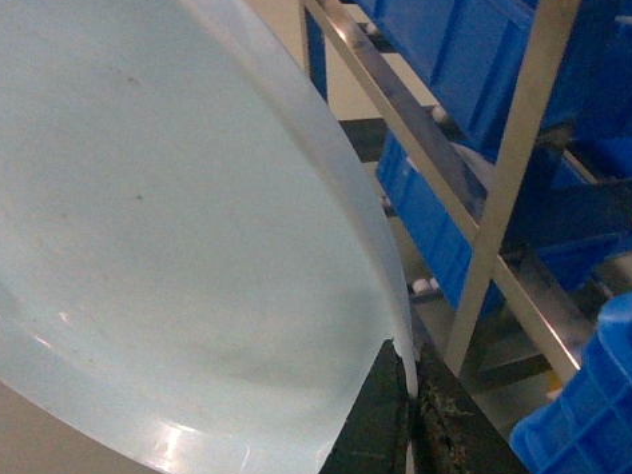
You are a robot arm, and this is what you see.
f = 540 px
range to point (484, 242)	57 cm.
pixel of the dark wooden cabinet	Dark wooden cabinet not visible.
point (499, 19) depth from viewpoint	55 cm.
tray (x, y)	(120, 198)
